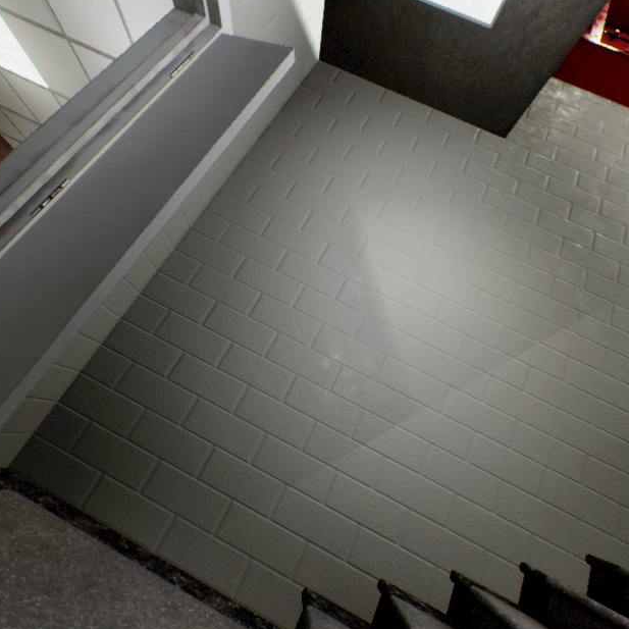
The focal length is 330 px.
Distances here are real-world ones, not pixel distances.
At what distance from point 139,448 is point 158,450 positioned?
0.09 metres

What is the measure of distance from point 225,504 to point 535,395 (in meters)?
1.77

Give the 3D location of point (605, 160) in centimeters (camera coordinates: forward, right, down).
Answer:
(256, 225, -120)

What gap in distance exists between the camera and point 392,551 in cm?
154

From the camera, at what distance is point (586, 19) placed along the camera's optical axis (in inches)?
72.1

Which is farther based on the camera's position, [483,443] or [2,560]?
[483,443]

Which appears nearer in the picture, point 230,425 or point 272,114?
point 230,425

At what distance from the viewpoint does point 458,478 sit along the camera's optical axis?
1678mm

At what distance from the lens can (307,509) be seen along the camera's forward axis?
5.14 ft

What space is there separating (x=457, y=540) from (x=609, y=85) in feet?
11.9

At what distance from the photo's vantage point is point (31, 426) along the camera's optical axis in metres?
1.53

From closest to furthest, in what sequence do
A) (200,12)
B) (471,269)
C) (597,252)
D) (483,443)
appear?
1. (200,12)
2. (483,443)
3. (471,269)
4. (597,252)

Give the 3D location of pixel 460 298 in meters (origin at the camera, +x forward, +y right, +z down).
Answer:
(2.03, 0.90, -0.10)

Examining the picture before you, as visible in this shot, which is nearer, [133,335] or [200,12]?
[200,12]

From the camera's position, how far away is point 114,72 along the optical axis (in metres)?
1.31

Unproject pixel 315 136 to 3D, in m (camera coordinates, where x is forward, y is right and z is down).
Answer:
(2.38, 0.01, -1.30)

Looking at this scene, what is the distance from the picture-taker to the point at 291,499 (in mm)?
1575

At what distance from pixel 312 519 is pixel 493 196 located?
7.75ft

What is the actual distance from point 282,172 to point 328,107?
2.39ft

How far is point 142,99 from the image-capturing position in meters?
1.28

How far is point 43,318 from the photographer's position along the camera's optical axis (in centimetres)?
92

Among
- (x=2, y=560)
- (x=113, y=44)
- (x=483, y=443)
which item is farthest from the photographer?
(x=113, y=44)

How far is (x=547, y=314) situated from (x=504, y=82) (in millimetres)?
1598
